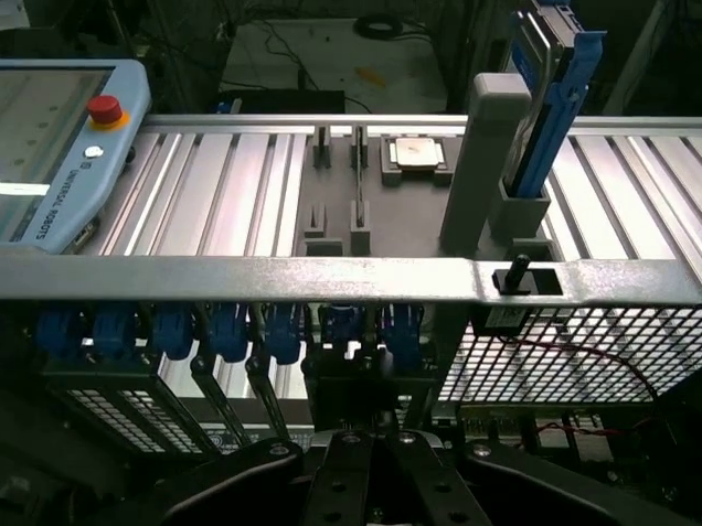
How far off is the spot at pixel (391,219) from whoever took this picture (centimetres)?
37.8 cm

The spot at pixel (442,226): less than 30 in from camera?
yep

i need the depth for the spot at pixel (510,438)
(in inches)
9.1 in

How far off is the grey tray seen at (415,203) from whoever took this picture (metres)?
0.391 m

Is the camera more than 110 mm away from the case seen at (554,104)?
yep

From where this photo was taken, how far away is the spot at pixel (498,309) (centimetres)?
13.0 cm

